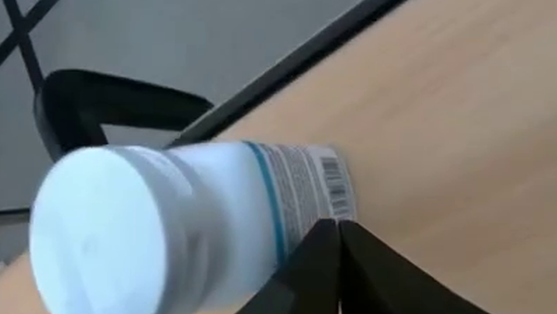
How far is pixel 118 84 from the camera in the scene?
10.73 inches

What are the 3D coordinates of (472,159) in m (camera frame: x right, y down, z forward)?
(0.056, 0.001, 0.128)

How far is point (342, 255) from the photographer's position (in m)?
0.087

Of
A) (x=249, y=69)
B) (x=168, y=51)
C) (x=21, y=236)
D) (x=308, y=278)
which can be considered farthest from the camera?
(x=21, y=236)

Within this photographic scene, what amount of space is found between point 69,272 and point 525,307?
115mm

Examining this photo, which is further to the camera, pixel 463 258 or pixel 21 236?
pixel 21 236

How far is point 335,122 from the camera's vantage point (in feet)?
0.488

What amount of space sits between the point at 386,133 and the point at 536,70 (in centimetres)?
4.4

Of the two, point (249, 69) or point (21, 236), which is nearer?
point (249, 69)

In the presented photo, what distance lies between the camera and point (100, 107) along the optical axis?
0.249 meters

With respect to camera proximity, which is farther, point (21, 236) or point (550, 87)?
point (21, 236)

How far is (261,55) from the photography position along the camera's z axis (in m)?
1.202

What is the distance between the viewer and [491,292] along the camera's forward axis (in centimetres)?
12.5

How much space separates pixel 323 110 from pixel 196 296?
0.082 m

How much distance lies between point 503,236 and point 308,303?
0.083 m

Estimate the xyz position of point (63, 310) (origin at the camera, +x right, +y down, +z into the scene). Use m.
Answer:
(-0.042, 0.030, 0.090)

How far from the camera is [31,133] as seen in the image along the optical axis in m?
1.623

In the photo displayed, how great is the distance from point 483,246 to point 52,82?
21.9 centimetres

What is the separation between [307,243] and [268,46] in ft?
3.755

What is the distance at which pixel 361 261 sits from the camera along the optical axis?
8.0 cm

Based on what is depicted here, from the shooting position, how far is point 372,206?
0.142 metres

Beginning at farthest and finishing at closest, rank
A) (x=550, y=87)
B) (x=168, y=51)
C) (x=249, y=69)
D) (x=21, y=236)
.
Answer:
1. (x=21, y=236)
2. (x=168, y=51)
3. (x=249, y=69)
4. (x=550, y=87)

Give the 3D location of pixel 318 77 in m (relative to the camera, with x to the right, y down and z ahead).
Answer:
(0.013, -0.026, 0.152)
